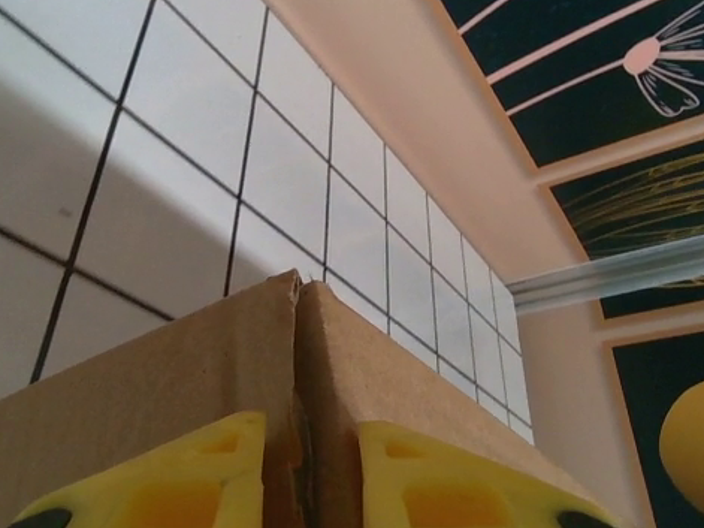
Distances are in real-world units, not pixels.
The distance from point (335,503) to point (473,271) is 70.2 cm.
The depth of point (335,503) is 8.8 cm.
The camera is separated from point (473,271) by 77.2 cm.
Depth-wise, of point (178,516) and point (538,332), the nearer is point (178,516).
